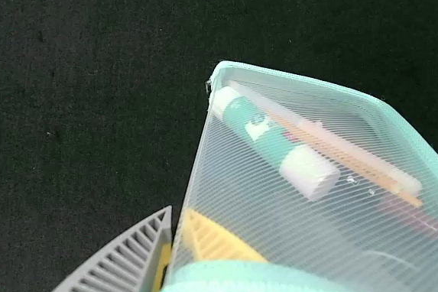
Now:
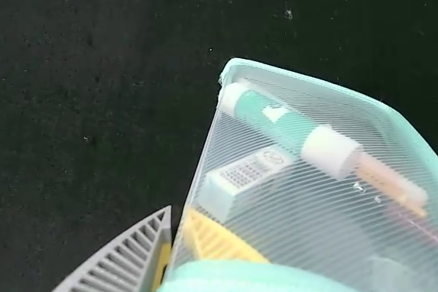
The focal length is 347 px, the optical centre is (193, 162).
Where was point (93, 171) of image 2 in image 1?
[61, 165]
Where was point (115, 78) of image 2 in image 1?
[69, 70]
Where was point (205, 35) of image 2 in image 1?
[153, 16]
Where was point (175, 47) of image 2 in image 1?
[125, 31]
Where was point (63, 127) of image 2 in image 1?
[25, 125]
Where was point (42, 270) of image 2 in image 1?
[24, 266]
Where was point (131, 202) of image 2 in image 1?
[102, 190]
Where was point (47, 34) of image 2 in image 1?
out of view
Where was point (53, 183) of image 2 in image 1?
[24, 181]
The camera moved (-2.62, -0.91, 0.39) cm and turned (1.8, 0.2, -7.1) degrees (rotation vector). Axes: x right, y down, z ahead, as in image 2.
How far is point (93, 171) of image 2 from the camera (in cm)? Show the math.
In image 1: (61, 165)
Lens distortion: small
With the camera's turn undone = (61, 165) rotated by (-1.8, -0.2, 7.1) degrees = (60, 159)
Shift in x = 60 - 93 = -33 px
Pixels from centre = 60 - 193 = -133 px
Depth = (focal length · move right - pixels from centre · move ahead) / shift = (347 · (-2.62) - (-133) · 0.39) / (-33) = (-909.14 - (-51.87)) / (-33) = -857.27 / (-33) = 26.0 cm
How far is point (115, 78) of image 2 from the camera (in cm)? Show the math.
In image 1: (69, 70)
Lens distortion: small
With the camera's turn undone = (69, 70) rotated by (-1.8, -0.2, 7.1) degrees = (80, 67)
Shift in x = 80 - 115 = -35 px
Pixels from centre = 80 - 193 = -113 px
Depth = (focal length · move right - pixels from centre · move ahead) / shift = (347 · (-2.62) - (-113) · 0.39) / (-35) = (-909.14 - (-44.07)) / (-35) = -865.07 / (-35) = 24.7 cm
